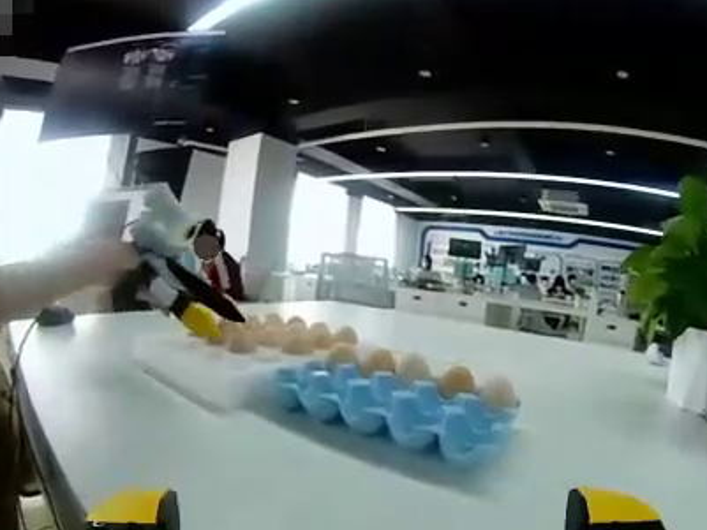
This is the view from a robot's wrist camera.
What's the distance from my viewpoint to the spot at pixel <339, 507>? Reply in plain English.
The z-distance from the camera to the spot at pixel <339, 507> is 0.199 meters.
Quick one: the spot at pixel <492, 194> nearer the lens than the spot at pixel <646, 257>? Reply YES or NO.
NO
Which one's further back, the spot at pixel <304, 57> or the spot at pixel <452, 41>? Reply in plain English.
Of the spot at pixel <304, 57> and the spot at pixel <452, 41>, the one with the larger depth is the spot at pixel <304, 57>.
